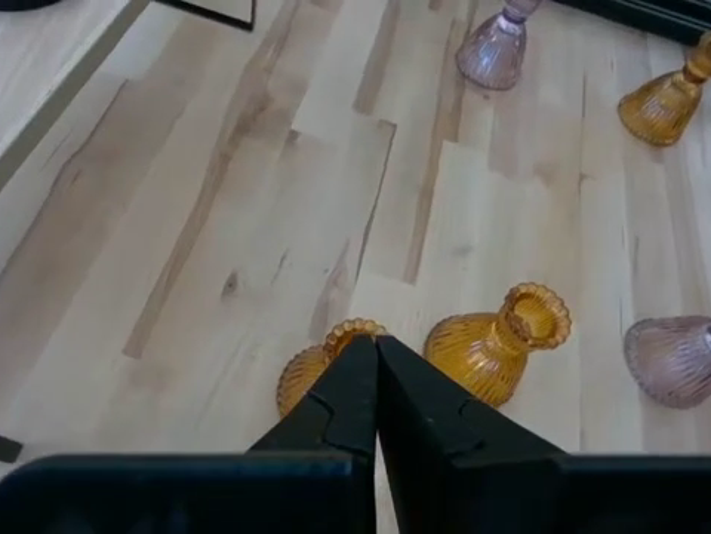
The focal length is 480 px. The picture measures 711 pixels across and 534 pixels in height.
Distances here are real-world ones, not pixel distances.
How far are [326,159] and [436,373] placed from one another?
0.335 metres

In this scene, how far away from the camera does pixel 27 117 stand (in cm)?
18.8

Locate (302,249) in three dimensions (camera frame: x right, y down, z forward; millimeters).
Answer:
(-39, -13, 355)

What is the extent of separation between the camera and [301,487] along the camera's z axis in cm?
3.5

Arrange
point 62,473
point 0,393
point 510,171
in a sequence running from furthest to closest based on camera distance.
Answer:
point 510,171, point 0,393, point 62,473

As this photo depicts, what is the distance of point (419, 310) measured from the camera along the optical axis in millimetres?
353

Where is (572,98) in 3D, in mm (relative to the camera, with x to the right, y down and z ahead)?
(224, -174, 508)

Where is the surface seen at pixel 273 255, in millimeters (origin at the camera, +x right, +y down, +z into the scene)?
(-60, -8, 348)

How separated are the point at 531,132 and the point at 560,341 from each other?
0.894ft

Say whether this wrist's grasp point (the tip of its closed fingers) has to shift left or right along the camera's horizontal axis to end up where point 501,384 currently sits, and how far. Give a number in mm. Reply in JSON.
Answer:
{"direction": "right", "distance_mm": 88}

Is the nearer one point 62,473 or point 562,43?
point 62,473

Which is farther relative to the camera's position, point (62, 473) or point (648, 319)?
point (648, 319)

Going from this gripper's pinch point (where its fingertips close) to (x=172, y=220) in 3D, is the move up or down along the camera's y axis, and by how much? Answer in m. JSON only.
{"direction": "up", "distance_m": 0.054}

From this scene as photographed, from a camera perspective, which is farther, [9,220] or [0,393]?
[9,220]

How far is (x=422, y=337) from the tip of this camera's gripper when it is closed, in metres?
0.239

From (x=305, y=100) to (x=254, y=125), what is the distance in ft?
0.187

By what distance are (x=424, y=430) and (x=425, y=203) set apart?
1.132 feet

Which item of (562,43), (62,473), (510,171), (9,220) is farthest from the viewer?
(562,43)

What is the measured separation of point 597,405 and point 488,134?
0.826 ft

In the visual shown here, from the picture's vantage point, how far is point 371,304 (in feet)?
1.136

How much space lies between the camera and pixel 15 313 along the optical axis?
28.9 cm

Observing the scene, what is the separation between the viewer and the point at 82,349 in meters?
0.288

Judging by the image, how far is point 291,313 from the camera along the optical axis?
0.330 meters

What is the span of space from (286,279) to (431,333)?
0.110m

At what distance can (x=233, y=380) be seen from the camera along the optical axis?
0.985 feet

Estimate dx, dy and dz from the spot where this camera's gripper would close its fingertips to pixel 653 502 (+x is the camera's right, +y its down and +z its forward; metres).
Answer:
(0.018, -0.002, -0.073)

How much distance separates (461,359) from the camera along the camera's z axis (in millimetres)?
310
